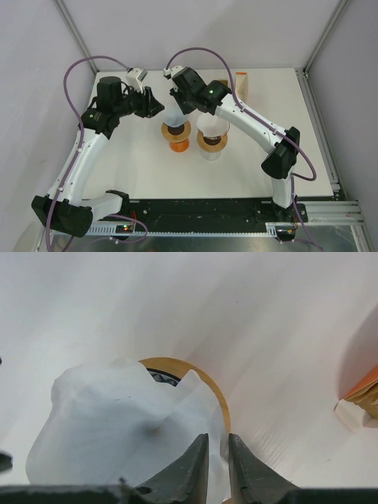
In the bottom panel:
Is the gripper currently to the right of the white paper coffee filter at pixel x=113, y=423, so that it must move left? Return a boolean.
True
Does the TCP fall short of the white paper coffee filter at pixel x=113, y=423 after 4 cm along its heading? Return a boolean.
False
